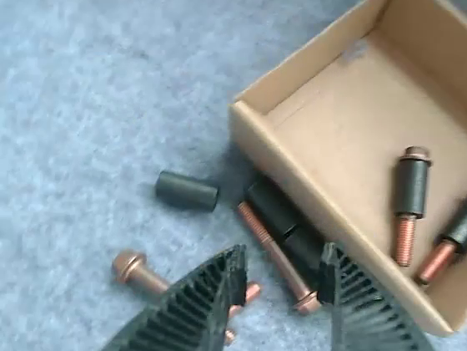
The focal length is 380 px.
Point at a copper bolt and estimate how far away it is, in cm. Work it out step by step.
Pixel: (308, 304)
Endpoints: (257, 217), (312, 312)
Apparent size = √((312 − 257)² + (312 − 217)²) = 110 px
True size ≈ 6.1 cm
Depth = focal length × true size / apparent size = 380 × 6.1 / 110 = 21.1 cm
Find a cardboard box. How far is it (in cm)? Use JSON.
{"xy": [401, 74], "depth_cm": 27.1}
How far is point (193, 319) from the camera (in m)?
0.092
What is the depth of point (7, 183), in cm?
21.7
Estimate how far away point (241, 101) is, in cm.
19.0
